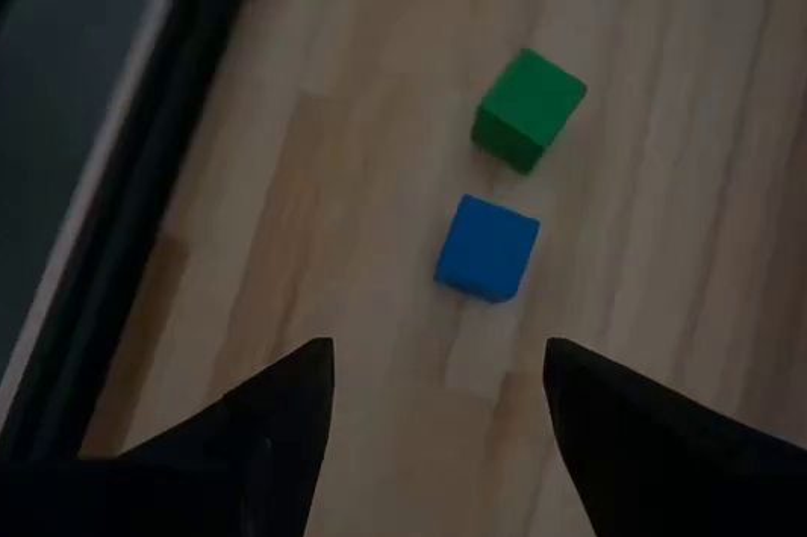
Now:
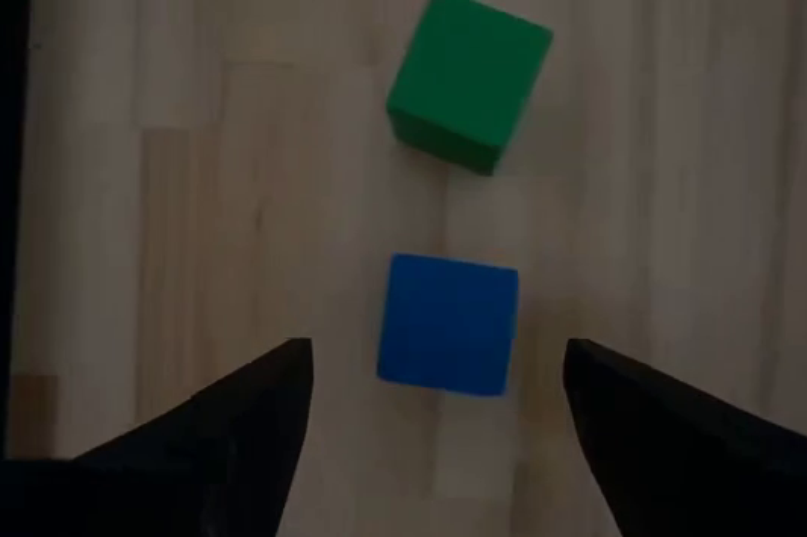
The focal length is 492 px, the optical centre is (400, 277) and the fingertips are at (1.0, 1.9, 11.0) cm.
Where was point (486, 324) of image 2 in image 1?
[514, 247]
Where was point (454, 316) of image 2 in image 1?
[494, 239]
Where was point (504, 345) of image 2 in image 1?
[523, 261]
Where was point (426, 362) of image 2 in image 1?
[470, 264]
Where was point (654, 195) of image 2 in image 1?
[634, 205]
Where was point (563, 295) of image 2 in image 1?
[563, 257]
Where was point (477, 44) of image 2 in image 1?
[541, 84]
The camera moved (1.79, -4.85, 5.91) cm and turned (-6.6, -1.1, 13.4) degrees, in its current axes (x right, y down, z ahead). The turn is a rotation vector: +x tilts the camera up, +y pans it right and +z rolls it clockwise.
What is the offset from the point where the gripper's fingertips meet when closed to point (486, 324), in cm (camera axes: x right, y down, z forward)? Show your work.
In image 1: (514, 247)
Lens distortion: small
Without the rotation = (514, 247) rotated by (6.6, 1.1, -13.4) degrees = (509, 162)
Parallax in y = 162 - 324 = -162 px
Pixels from centre = 162 - 277 = -115 px
Depth = (focal length * move down - pixels from centre * move ahead) / parallax = (492 * (-4.85) - (-115) * 5.91) / (-162) = (-2386.2 - (-679.65)) / (-162) = -1706.55 / (-162) = 10.5 cm
Right of the camera = (x - centre x) * depth / focal length = (486 - 400) * 10.5 / 492 = 1.8 cm
Down from the camera = (y - centre y) * depth / focal length = (324 - 277) * 10.5 / 492 = 1.0 cm
From the fingertips = (right, down, depth) - fingertips = (1.8, 1.0, 10.5) - (1.0, 1.9, 11.0) = (0.8, -0.9, -0.5) cm
Is that point where the fingertips would close? yes
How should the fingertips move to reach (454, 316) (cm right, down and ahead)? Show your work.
In image 1: (494, 239)
Lens distortion: small
Without the rotation = (494, 239) rotated by (6.6, 1.1, -13.4) degrees = (487, 159)
Parallax in y = 159 - 316 = -157 px
Pixels from centre = 159 - 277 = -118 px
Depth = (focal length * move down - pixels from centre * move ahead) / parallax = (492 * (-4.85) - (-118) * 5.91) / (-157) = (-2386.2 - (-697.38)) / (-157) = -1688.82 / (-157) = 10.8 cm
Right of the camera = (x - centre x) * depth / focal length = (454 - 400) * 10.8 / 492 = 1.2 cm
Down from the camera = (y - centre y) * depth / focal length = (316 - 277) * 10.8 / 492 = 0.9 cm
From the fingertips = (right, down, depth) - fingertips = (1.2, 0.9, 10.8) - (1.0, 1.9, 11.0) = (0.2, -1.0, -0.2) cm
Is that point where the fingertips would close? maybe
